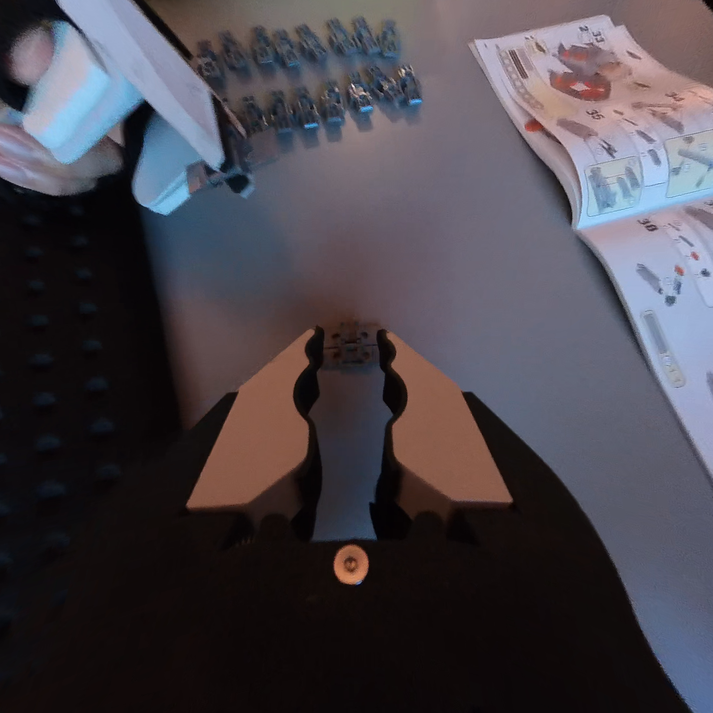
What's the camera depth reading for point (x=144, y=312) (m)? 0.17 m
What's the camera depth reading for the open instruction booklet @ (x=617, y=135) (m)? 0.20 m
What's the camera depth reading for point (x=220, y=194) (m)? 0.20 m
